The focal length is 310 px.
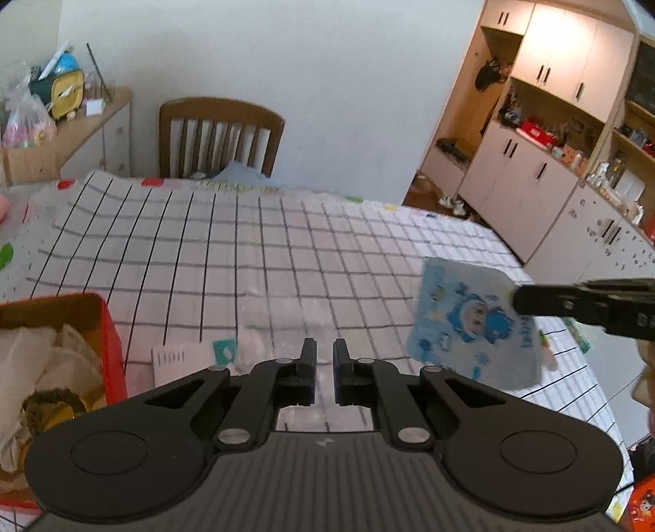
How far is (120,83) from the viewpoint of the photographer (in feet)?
2.478

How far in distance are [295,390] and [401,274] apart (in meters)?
0.392

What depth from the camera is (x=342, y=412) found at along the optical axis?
10.83 inches

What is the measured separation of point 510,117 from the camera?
6.564 ft

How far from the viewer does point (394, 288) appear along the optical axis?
43.5 cm

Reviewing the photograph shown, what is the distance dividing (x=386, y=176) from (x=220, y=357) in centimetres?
131.8

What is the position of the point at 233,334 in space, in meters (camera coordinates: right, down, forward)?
(-0.096, 0.065, 0.309)

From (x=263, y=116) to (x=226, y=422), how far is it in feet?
3.362

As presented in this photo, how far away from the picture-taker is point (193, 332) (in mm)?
296

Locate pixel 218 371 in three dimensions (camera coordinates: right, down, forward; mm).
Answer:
(-35, 32, 93)

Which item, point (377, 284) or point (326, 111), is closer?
point (377, 284)

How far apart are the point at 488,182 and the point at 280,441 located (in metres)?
2.756

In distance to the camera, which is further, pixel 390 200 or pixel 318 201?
pixel 390 200

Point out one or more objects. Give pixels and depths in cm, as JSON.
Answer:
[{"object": "white tissue pack", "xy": [192, 358], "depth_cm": 25.1}, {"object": "thin blue cartoon-printed packet", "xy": [470, 323], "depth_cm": 19.3}, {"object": "red box", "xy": [110, 348], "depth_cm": 20.5}, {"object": "wooden chair", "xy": [218, 135], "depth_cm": 99.9}]

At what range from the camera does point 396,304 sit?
413 mm

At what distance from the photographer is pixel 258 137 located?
38.45 inches

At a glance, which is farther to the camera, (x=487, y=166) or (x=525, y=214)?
(x=487, y=166)

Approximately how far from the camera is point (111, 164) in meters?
0.743
